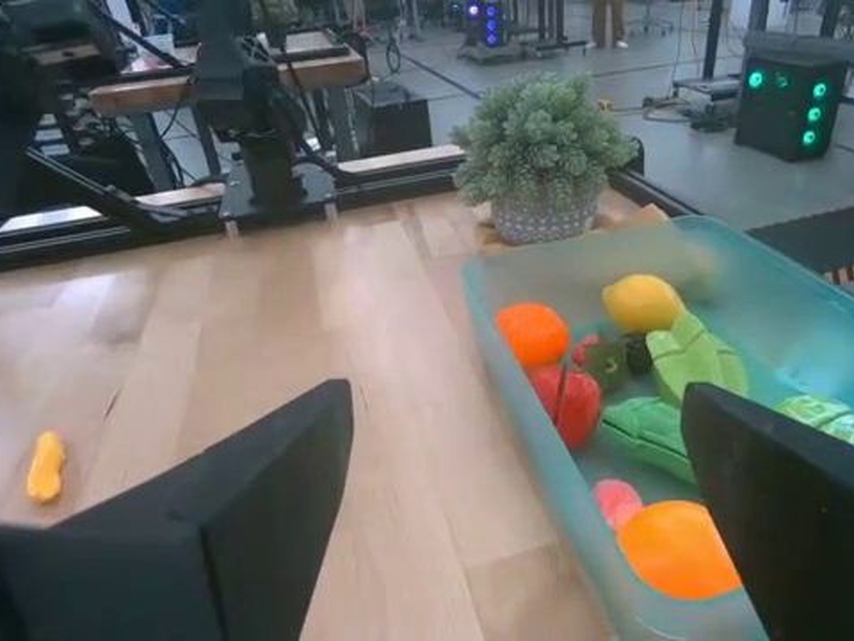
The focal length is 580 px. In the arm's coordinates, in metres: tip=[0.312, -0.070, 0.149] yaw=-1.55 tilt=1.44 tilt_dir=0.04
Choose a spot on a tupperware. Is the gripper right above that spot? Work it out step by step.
Tupperware: pixel (821, 346)
Spot straight below the gripper: below the picture
Gap right in the picture ≈ 0.187 m
Gap up in the picture ≈ 0.206 m
Picture right, in the arm's axes = (cos(yaw), sin(yaw)) = (cos(-1.55), sin(-1.55)) = (0.021, -1.000)
Picture up, in the arm's axes = (-sin(yaw), cos(yaw)) = (1.000, 0.021)
Move = gap right × picture right + gap up × picture up = 0.187 × (0.021, -1.000) + 0.206 × (1.000, 0.021) = (0.210, -0.183) m
New position = tip + move = (0.312, -0.070) + (0.210, -0.183) = (0.522, -0.253) m
Distance to move = √(0.210² + (-0.183)²) = 0.279 m
Lined up (within 0.02 m)? 0.279 ≥ 0.02, so no
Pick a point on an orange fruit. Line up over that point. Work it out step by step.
Orange fruit: pixel (671, 542)
Spot straight below the gripper: below the picture
Gap right in the picture ≈ 0.054 m
Gap up in the picture ≈ 0.062 m
Picture right, in the arm's axes = (cos(yaw), sin(yaw)) = (cos(-1.55), sin(-1.55)) = (0.021, -1.000)
Picture up, in the arm's axes = (-sin(yaw), cos(yaw)) = (1.000, 0.021)
Move = gap right × picture right + gap up × picture up = 0.054 × (0.021, -1.000) + 0.062 × (1.000, 0.021) = (0.063, -0.053) m
New position = tip + move = (0.312, -0.070) + (0.063, -0.053) = (0.375, -0.123) m
Distance to move = √(0.063² + (-0.053)²) = 0.082 m
Lined up already (within 0.02 m)? 0.082 ≥ 0.02, so no
